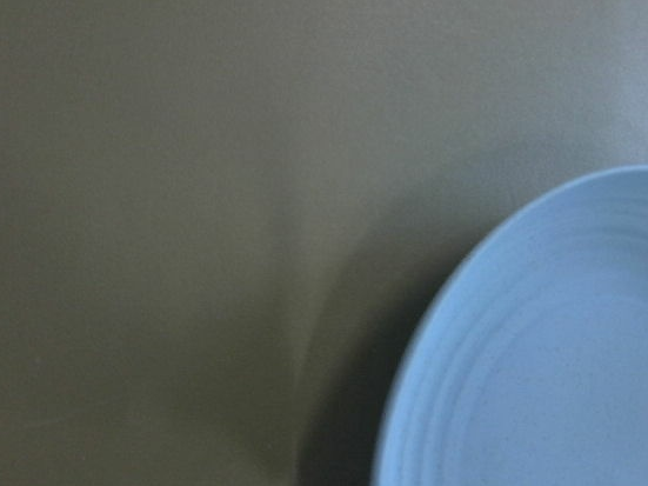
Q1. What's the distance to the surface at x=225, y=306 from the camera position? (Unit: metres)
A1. 0.168 metres

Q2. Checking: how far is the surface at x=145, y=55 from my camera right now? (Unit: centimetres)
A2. 16.6 centimetres

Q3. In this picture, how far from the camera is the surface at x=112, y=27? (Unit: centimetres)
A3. 16.3 centimetres

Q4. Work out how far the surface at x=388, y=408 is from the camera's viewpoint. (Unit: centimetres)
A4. 17.2 centimetres

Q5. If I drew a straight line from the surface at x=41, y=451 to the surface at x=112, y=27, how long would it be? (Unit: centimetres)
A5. 12.2 centimetres

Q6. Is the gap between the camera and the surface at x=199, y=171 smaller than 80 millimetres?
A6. Nope

